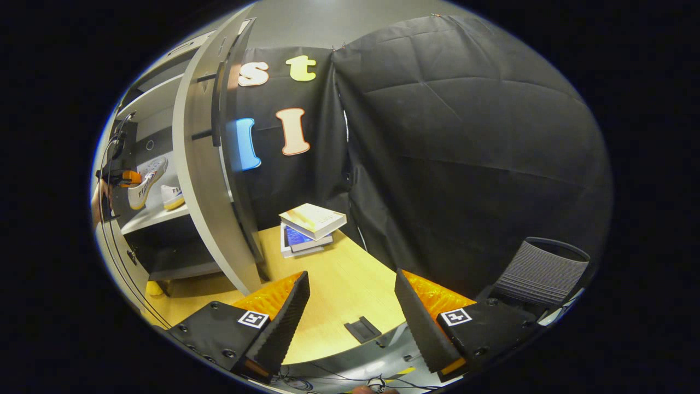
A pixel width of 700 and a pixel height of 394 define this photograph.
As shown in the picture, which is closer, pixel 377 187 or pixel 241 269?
pixel 241 269

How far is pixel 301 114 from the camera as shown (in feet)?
2.83

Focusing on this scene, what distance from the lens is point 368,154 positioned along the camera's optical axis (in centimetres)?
90.8

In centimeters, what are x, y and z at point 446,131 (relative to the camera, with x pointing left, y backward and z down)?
(-33.7, -50.0, -27.7)

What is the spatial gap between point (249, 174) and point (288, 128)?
35.3 centimetres

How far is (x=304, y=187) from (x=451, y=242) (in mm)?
831

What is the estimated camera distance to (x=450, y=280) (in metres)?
0.66

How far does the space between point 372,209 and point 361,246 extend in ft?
1.01

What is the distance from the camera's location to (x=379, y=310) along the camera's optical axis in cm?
36.7

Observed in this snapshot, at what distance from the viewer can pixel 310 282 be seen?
0.49 meters

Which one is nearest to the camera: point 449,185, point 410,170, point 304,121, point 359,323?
point 359,323

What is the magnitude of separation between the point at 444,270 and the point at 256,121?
125.9cm

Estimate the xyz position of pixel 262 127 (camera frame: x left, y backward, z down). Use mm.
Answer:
(459, -746, -435)

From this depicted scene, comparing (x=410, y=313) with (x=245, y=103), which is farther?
(x=245, y=103)

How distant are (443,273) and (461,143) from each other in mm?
664

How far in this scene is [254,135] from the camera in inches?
28.82

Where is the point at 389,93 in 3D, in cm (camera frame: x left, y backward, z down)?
(-16.9, -61.9, -53.5)

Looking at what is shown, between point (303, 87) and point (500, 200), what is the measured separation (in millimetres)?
1171

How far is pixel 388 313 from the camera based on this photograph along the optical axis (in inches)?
13.93

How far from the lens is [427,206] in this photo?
69.0 centimetres

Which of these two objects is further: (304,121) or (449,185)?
(304,121)

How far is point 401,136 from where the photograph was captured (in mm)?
675

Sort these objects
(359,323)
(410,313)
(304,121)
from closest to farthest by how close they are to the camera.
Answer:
1. (410,313)
2. (359,323)
3. (304,121)
